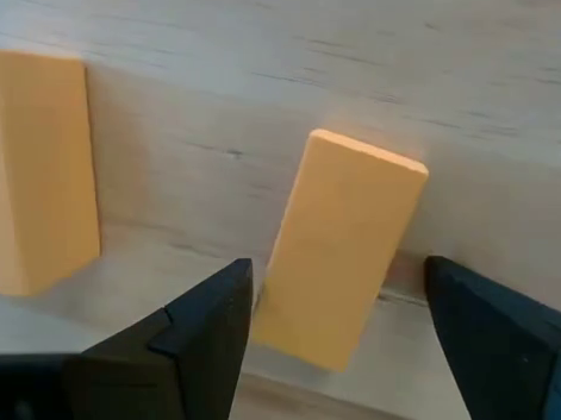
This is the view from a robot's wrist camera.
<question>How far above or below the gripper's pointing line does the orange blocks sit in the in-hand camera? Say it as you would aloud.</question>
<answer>one centimetre up</answer>
